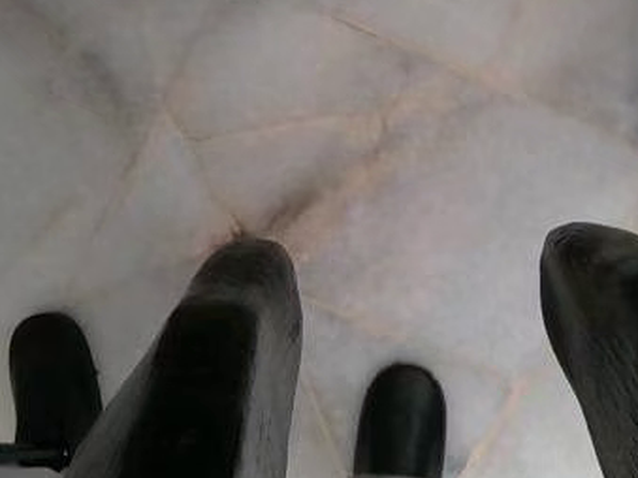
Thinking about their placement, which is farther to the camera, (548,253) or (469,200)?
(469,200)

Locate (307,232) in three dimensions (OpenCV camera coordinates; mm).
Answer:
(-9, -6, 671)

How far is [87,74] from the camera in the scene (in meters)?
0.71

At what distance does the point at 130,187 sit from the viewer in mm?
696

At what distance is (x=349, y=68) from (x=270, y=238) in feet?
0.55

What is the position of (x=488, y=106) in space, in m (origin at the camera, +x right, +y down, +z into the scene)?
(0.150, -0.117, 0.660)

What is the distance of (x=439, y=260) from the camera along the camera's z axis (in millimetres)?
654

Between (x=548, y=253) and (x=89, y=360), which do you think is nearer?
(x=548, y=253)

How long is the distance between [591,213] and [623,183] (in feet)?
0.13

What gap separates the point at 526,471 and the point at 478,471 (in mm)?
38

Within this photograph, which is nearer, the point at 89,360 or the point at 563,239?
the point at 563,239

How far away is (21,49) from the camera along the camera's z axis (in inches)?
28.32

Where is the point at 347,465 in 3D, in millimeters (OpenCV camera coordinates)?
(25, 189, 651)

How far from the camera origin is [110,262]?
2.275 feet

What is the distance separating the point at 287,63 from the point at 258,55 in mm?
28

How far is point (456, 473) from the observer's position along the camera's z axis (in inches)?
25.18

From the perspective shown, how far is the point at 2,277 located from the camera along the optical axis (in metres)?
0.71

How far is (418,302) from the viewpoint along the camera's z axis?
0.65 meters

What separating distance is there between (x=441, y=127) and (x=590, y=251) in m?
0.59

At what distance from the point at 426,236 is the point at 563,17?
0.23 meters

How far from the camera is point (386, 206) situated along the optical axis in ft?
2.18
